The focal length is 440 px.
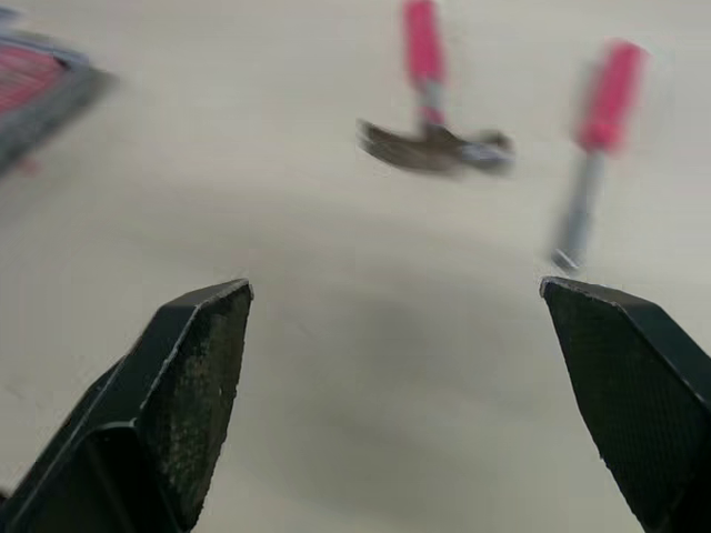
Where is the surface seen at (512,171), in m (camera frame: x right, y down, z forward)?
(0.076, -0.046, 0.213)

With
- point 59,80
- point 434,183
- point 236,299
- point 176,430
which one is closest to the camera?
point 176,430

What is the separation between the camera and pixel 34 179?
0.710ft

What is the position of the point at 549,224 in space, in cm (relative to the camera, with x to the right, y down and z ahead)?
(8.5, -1.8, 19.2)

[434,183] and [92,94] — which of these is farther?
[92,94]

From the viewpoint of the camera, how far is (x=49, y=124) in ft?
0.796

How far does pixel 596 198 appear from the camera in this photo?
201 mm

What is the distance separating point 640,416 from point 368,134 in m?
0.192

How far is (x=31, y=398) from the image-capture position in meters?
0.150

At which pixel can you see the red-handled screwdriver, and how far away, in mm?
(594,144), 222 mm

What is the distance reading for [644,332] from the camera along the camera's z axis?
0.221 ft

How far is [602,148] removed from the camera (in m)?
0.221

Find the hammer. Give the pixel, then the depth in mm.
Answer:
(432, 144), 224 mm

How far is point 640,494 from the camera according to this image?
67 millimetres

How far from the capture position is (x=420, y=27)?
28.6 cm

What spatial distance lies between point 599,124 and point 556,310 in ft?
0.579

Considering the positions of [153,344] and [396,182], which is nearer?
[153,344]

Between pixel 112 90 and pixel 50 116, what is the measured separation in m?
0.038

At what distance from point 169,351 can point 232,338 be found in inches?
0.96
